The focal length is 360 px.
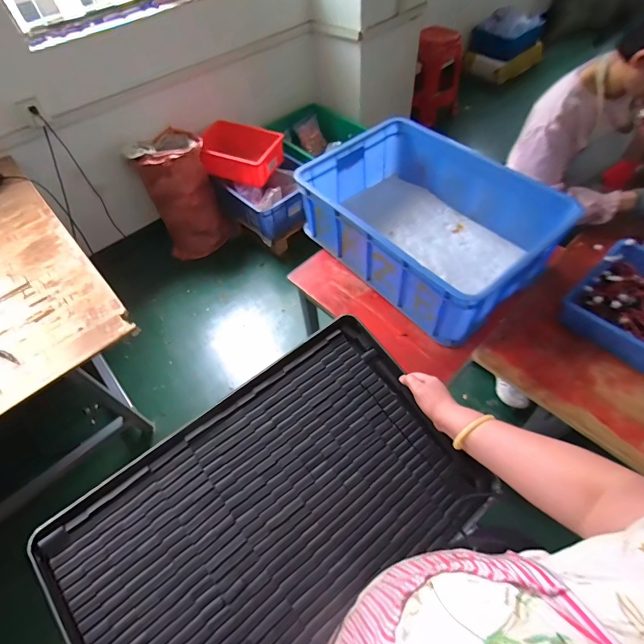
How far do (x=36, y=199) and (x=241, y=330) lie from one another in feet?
3.08

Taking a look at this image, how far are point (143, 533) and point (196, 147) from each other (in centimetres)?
162.9

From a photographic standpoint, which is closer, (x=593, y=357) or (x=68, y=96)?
(x=593, y=357)

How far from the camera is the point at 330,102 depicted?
2286 millimetres

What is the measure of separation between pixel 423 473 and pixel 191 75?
78.20 inches

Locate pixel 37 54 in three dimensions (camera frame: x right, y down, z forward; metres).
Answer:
(-1.083, -1.020, 1.381)

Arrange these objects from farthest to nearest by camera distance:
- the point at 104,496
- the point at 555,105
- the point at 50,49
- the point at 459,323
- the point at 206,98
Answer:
the point at 206,98
the point at 50,49
the point at 555,105
the point at 459,323
the point at 104,496

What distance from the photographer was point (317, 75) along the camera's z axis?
2207 mm

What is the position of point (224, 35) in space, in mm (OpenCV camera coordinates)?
(-477, -1400, 1770)

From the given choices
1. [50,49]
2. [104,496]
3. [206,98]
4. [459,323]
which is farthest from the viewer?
[206,98]

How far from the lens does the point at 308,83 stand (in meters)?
2.29

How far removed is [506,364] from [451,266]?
0.30m

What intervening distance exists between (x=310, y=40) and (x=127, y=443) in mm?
2310

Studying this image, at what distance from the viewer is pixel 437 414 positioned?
1.815 feet

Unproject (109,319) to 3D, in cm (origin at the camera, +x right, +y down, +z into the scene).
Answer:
(-56.7, -0.8, 96.9)

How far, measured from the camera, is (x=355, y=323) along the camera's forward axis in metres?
0.68

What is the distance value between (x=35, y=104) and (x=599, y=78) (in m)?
1.89

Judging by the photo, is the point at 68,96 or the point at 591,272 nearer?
the point at 591,272

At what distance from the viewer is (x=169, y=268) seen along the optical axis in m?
1.94

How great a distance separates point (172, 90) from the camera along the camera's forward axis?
1.74 meters

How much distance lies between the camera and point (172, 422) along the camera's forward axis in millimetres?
1581

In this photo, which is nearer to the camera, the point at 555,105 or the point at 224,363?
the point at 555,105

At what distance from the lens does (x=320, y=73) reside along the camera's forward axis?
2.18 meters
